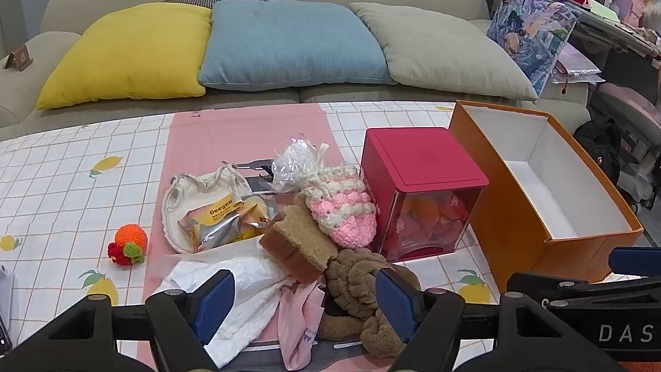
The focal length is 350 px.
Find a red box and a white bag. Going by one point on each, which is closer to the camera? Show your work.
Red box: pixel (425, 185), depth ≈ 33.6 cm
White bag: pixel (189, 191), depth ≈ 45.6 cm
Depths: 33.6 < 45.6
Closer: red box
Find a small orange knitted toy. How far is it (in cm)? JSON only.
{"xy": [129, 246], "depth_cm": 35.6}
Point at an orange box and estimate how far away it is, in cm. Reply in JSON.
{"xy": [550, 214], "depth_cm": 47.7}
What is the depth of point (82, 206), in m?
0.445
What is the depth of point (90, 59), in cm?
64.0
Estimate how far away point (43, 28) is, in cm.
102.0
